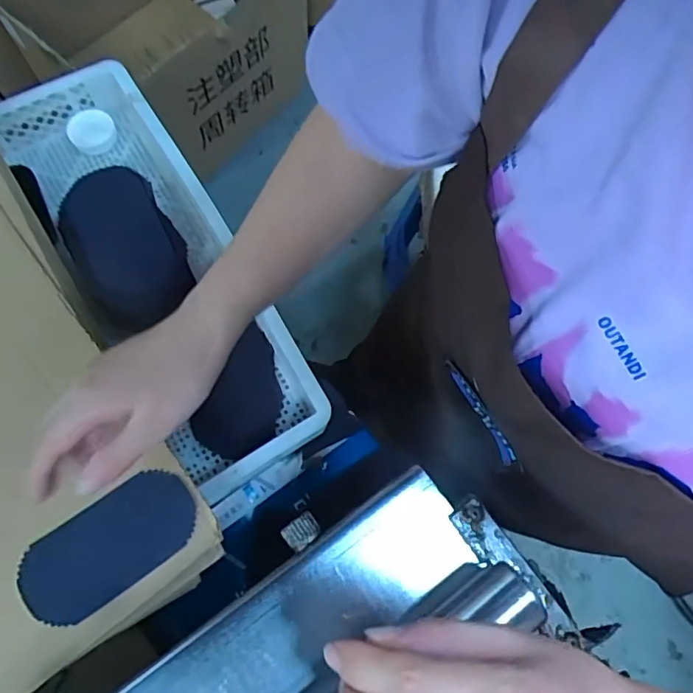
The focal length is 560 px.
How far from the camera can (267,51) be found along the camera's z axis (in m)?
1.260

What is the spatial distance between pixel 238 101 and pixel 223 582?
1111 mm

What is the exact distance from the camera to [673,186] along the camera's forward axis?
0.185 meters

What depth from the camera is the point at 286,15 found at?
3.897 ft

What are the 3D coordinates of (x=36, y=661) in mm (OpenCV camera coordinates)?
(-216, 220, 394)

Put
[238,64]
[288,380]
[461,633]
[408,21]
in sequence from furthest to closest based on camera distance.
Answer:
[238,64], [288,380], [408,21], [461,633]

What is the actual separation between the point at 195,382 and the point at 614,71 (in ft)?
0.900

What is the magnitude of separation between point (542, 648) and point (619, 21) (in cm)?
23.9

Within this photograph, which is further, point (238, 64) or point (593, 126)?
point (238, 64)

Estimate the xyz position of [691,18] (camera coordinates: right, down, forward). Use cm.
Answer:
(10.2, -9.7, 16.7)

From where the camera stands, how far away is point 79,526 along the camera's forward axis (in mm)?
419

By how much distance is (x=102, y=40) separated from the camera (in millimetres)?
1372

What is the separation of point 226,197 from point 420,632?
4.275 feet

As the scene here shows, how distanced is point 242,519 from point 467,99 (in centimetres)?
43.3

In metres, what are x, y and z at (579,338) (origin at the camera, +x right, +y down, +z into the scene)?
(0.099, -0.003, 0.240)

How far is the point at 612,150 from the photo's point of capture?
0.198 metres

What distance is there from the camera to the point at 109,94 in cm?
58.0

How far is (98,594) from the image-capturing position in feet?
1.345

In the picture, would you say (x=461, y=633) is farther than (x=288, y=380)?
No

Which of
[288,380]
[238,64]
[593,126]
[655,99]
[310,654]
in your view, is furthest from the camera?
[238,64]

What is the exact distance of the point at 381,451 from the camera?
0.586 metres

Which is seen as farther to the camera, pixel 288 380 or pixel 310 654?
pixel 288 380

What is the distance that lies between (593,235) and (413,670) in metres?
0.178
